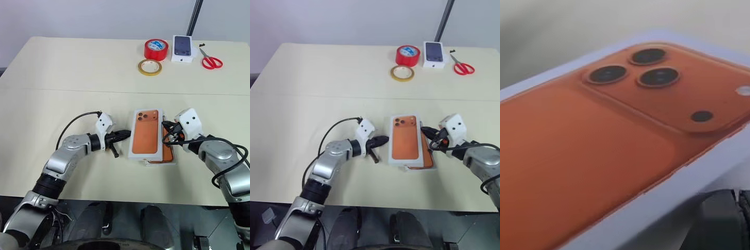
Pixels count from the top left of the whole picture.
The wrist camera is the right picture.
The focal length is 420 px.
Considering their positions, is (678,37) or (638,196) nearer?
(638,196)

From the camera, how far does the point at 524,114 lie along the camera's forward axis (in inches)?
5.42

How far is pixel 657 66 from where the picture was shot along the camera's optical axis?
0.496ft

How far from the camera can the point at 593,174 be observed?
4.16 inches

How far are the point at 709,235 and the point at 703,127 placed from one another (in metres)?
0.05

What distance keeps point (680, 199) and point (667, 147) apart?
0.02m

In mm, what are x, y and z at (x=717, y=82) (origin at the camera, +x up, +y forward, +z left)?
(14, 136, -30)

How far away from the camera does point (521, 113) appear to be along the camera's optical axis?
0.14 meters

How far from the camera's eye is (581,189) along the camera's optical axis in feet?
0.33

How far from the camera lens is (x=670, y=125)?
11.9 cm

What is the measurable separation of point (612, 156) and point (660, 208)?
0.02m

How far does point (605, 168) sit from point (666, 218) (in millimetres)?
23

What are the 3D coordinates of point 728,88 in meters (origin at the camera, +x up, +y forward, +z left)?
(0.012, 0.132, -0.033)

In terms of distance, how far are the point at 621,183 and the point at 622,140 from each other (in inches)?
0.73

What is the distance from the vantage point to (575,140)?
0.397 ft

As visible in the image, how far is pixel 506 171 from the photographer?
0.370 feet

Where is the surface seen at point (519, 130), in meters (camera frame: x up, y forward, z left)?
(-0.002, 0.130, 0.030)

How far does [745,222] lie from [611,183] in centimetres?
3.6

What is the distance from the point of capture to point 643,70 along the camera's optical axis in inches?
5.92
